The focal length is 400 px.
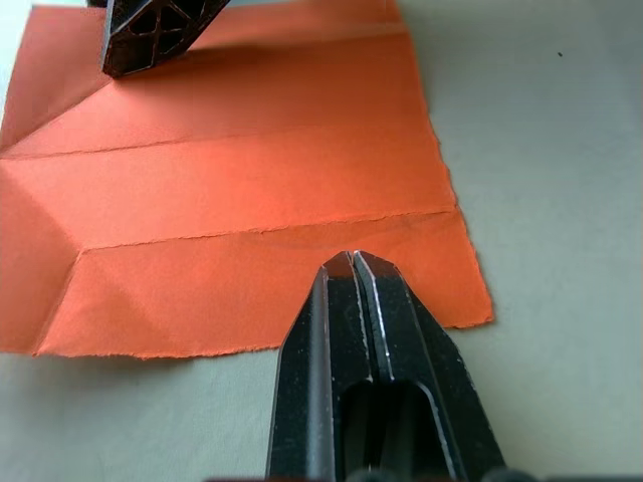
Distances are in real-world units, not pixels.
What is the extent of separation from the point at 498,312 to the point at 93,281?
4.03 inches

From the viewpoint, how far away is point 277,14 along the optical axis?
15.3cm

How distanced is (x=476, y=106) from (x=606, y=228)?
0.176 ft

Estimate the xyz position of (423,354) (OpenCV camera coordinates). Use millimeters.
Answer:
(16, 18, 62)

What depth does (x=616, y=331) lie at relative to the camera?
0.09 meters

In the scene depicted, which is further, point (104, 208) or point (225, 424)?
point (104, 208)

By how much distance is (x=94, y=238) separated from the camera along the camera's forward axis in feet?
0.35

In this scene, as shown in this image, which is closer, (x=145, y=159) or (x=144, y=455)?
(x=144, y=455)

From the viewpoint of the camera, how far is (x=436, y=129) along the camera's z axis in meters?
0.13

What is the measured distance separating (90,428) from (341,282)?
0.216 feet

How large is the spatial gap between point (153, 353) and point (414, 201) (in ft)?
0.26

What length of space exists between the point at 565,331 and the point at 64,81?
0.18m

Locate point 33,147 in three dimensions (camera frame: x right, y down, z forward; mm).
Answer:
(-96, -31, 130)

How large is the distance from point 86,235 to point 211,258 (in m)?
0.04

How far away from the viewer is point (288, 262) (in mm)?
104

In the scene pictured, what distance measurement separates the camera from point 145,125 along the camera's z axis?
0.13 m

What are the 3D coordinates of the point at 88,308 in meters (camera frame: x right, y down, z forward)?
(-0.058, 0.017, 0.097)

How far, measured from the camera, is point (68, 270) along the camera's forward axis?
103 millimetres

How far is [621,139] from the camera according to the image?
4.75 inches

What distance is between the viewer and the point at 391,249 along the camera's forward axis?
0.350 feet

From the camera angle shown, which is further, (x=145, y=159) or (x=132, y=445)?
(x=145, y=159)
